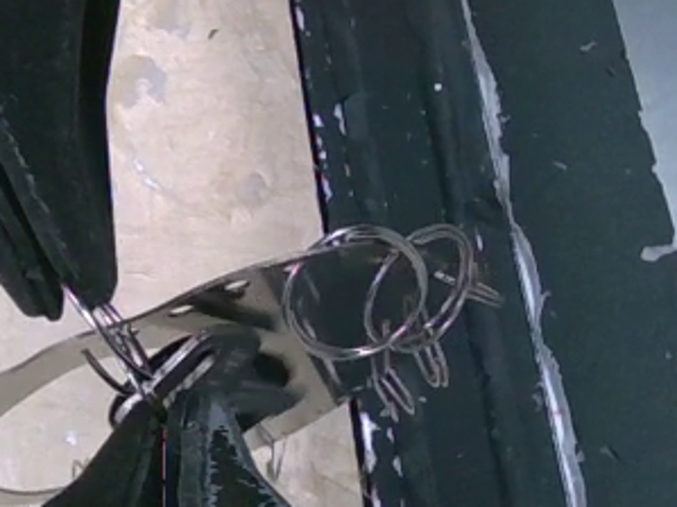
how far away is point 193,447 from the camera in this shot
12.5 cm.
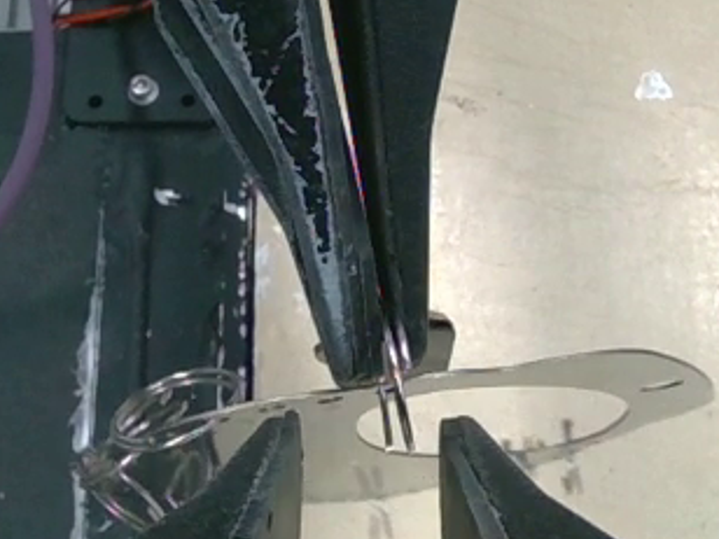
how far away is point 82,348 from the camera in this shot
41.5 cm.
